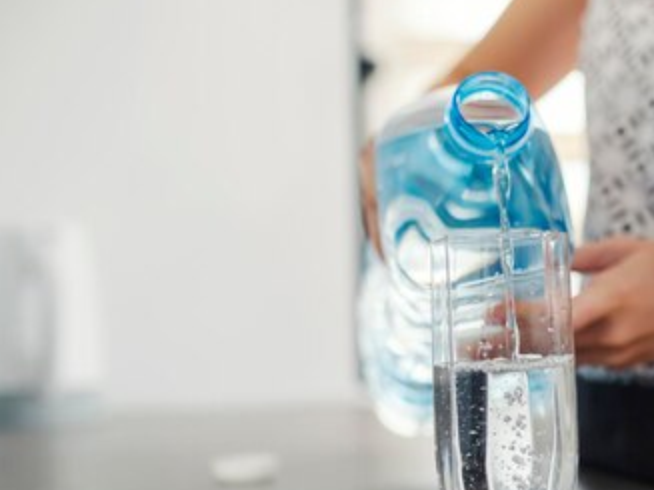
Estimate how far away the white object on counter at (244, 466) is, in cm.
98.3
